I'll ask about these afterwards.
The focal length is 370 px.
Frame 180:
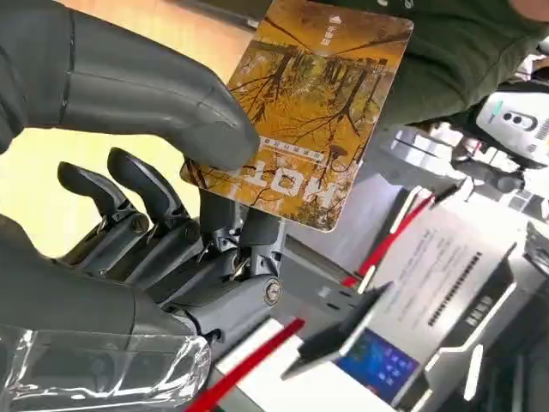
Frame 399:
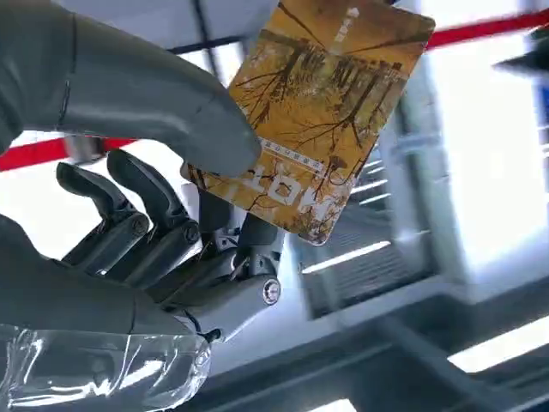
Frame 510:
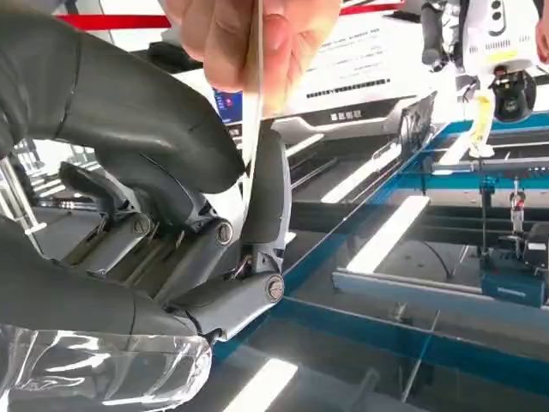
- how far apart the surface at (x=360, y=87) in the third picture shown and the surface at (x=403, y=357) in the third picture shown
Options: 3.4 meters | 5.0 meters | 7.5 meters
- 5.0 meters
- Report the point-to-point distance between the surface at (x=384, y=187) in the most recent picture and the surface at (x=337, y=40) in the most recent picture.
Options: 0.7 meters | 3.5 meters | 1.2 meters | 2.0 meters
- 3.5 meters
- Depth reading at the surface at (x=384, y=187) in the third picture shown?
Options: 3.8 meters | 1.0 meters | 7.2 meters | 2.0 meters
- 3.8 meters
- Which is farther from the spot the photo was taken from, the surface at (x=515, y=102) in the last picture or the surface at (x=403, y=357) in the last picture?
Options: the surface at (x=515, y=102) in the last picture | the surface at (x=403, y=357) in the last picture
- the surface at (x=403, y=357) in the last picture
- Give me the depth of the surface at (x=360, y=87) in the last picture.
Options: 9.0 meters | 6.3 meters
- 6.3 meters
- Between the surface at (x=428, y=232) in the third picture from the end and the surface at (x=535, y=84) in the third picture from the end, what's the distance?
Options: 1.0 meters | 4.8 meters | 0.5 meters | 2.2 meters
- 4.8 meters
